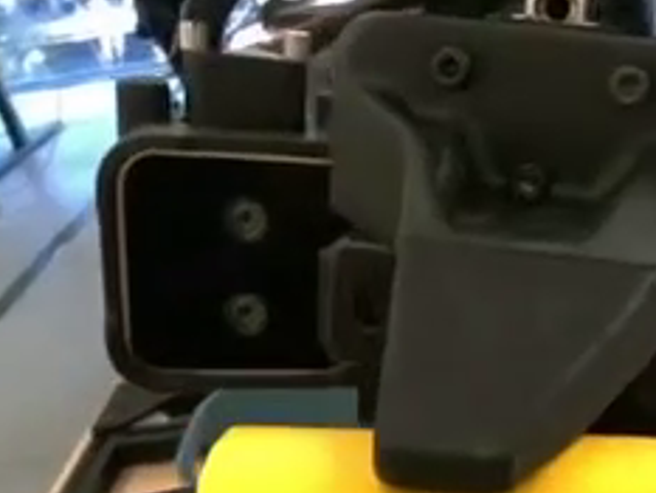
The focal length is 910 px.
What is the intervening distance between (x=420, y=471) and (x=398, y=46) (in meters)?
0.074

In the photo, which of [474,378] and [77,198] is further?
[77,198]

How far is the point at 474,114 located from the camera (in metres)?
0.128

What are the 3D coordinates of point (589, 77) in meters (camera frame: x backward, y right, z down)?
(-0.123, 0.035, -0.023)

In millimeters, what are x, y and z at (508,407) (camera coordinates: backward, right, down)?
(-75, 15, 13)

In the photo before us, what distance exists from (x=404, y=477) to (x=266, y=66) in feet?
0.374

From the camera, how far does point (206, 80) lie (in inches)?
6.81

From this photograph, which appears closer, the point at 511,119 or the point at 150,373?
the point at 511,119

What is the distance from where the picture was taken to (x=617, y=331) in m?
0.084

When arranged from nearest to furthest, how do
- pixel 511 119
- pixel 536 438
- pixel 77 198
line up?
pixel 536 438
pixel 511 119
pixel 77 198

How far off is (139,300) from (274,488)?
0.103 meters

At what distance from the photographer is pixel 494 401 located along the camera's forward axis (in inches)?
2.97

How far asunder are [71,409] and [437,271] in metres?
2.504

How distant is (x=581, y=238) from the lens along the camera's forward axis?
9.8 cm

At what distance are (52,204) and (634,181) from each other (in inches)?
159.81

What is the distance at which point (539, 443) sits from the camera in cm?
7.3

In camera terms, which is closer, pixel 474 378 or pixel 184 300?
pixel 474 378

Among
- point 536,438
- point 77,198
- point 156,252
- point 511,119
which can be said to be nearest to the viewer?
point 536,438

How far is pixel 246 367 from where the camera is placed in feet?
0.590

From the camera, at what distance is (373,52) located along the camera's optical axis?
132 millimetres

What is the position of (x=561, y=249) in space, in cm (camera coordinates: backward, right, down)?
(-9.5, 2.5, 0.0)

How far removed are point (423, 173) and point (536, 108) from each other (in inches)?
0.90

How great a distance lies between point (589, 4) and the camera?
13.4cm
